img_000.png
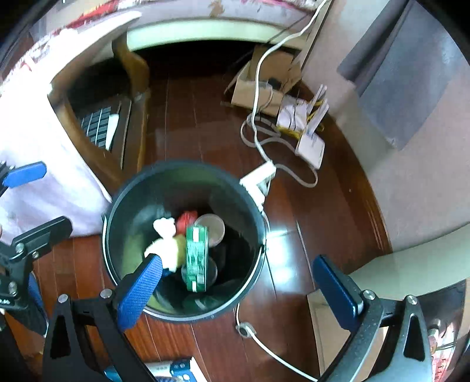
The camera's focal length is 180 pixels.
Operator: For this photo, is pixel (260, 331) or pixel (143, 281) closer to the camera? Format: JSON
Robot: {"result": "pixel (143, 281)"}
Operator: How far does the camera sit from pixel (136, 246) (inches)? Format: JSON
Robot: {"result_in": 12}
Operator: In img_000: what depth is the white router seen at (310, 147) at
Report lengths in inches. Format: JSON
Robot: {"result_in": 24}
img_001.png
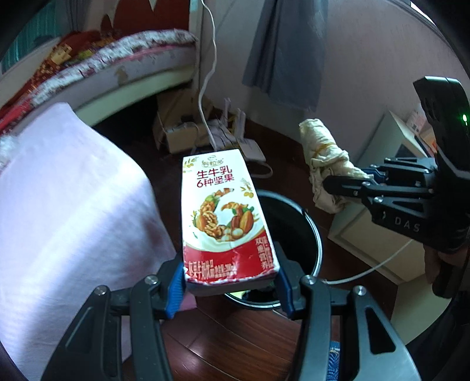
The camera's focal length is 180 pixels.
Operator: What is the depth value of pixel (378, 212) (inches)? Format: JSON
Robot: {"result_in": 4}
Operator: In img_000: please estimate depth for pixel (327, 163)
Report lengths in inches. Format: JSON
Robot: {"result_in": 25}
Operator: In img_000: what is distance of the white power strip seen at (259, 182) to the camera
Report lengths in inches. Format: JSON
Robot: {"result_in": 19}
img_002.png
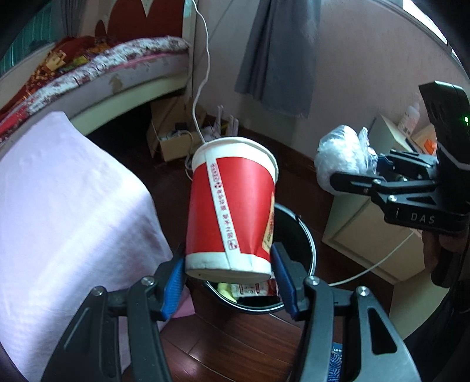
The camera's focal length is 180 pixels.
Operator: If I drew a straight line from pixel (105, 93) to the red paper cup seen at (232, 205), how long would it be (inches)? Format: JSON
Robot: {"result_in": 29}
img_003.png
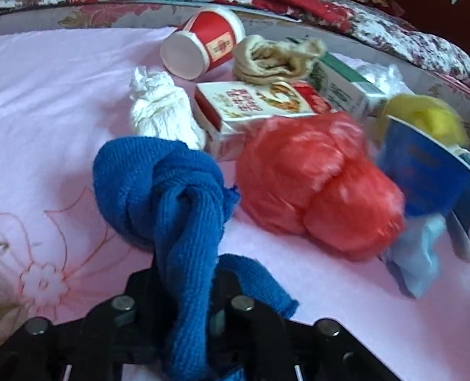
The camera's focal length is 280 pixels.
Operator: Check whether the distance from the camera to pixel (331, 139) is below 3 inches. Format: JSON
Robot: {"result": false}
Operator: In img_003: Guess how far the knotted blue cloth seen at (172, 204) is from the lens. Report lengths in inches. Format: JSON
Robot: {"result_in": 4}
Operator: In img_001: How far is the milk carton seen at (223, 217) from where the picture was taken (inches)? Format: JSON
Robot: {"result_in": 4}
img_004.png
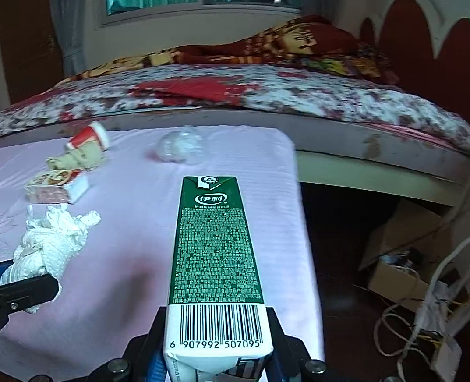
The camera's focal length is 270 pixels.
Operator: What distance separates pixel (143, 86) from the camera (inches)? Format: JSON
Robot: {"result_in": 26}
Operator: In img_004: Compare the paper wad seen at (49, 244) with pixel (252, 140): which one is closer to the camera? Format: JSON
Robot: {"result": "paper wad seen at (49, 244)"}
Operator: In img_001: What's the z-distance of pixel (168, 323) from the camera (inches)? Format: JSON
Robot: {"result_in": 16}
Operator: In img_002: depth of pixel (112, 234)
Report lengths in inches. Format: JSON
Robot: {"result_in": 5}
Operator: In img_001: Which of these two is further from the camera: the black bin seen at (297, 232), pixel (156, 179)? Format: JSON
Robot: {"result": "pixel (156, 179)"}
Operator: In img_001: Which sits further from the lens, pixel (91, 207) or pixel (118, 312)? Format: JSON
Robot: {"result": "pixel (91, 207)"}
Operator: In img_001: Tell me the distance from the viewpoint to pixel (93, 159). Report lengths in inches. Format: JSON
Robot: {"result_in": 5}
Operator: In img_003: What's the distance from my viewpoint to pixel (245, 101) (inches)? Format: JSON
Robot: {"result_in": 8}
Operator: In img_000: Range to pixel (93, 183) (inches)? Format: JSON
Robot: {"result_in": 9}
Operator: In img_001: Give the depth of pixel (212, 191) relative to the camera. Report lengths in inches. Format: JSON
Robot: {"result_in": 5}
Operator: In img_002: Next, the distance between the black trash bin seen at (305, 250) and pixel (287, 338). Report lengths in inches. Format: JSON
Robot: {"result_in": 13}
